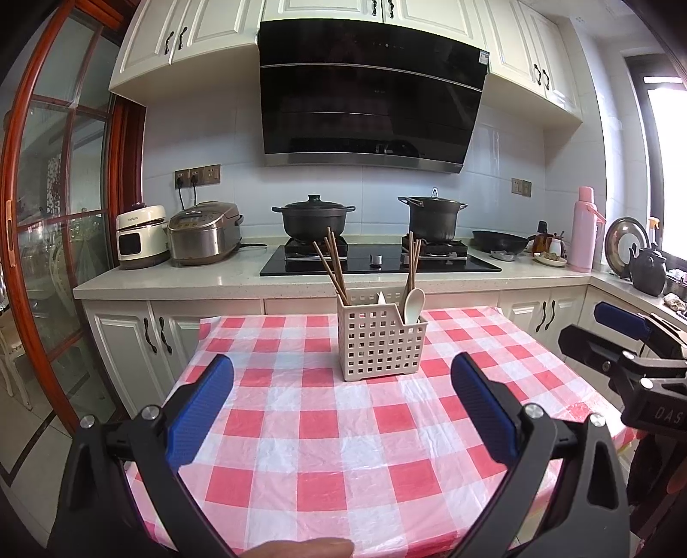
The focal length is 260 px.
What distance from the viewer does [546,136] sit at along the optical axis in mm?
1119

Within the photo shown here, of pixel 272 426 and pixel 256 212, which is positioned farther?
pixel 256 212

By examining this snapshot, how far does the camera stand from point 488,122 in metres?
1.120

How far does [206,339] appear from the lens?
582 mm

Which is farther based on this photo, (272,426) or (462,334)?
(462,334)

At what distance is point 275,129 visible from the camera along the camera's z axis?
915 mm

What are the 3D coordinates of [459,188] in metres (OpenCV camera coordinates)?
(0.613, -0.492, 1.231)

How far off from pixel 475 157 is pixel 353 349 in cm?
129.4

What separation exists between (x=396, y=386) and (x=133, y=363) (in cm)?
92.6

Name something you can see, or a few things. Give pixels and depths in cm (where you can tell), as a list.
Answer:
- white perforated utensil caddy [381, 343]: 43.1 cm
- red-and-white checked table [326, 434]: 32.9 cm
- pink flask [585, 227]
- white spoon [414, 306]: 45.5 cm
- rice cooker [204, 231]: 81.2 cm
- counter [180, 281]: 68.3 cm

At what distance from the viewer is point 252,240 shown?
47.17 inches

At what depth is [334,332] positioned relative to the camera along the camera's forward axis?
0.619m

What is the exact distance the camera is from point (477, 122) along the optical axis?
1.120 meters

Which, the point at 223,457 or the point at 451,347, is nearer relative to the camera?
the point at 223,457

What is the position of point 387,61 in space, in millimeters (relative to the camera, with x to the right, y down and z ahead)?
(168, -826, 722)

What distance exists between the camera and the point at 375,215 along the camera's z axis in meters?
1.238

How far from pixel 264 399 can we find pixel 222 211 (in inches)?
28.11

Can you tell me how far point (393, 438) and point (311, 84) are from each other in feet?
3.546
